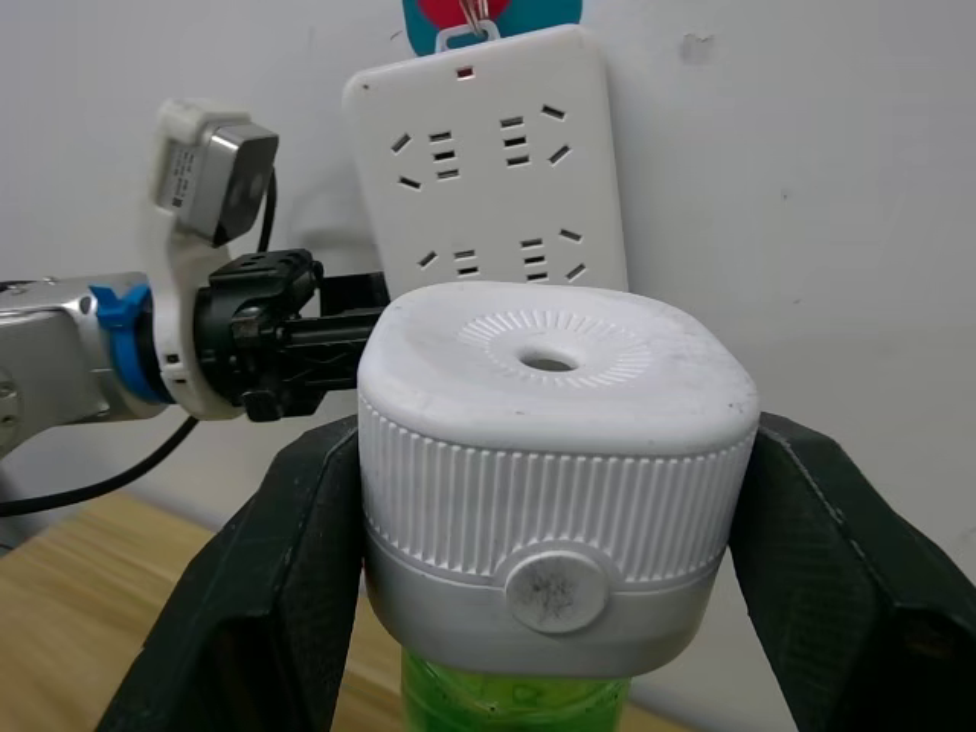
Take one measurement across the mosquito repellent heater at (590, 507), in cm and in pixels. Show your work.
Physical size ≈ 5.0 cm
Endpoints: (363, 507), (735, 507)
Size in the image = 735 − 363 = 372 px
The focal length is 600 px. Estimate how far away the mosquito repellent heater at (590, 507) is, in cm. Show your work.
Depth = focal length × physical size ÷ size in the image = 600 × 5.0 ÷ 372 = 8.1 cm
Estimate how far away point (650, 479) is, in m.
0.07
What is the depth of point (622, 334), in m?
0.10
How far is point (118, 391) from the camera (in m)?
0.22
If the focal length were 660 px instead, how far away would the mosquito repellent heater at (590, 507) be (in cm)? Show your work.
Depth = focal length × physical size ÷ size in the image = 660 × 5.0 ÷ 372 = 8.9 cm
